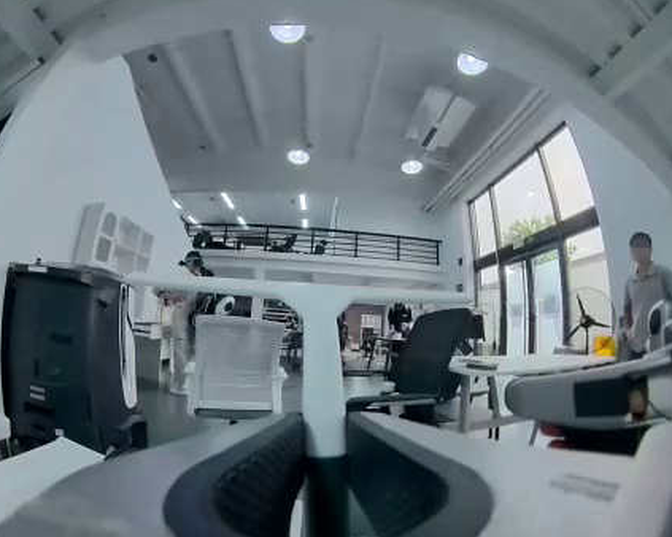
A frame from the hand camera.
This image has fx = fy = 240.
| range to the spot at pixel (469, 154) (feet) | 15.8 |
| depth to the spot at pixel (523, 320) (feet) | 12.3 |
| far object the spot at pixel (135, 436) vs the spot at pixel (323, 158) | spot at pixel (323, 158) |
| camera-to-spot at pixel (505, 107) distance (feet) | 11.7 |
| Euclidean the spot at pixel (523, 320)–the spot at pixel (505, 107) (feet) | 12.8 |
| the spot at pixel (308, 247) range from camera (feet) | 21.7 |
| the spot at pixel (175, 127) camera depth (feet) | 16.5 |
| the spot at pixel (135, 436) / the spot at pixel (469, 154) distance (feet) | 20.8 |
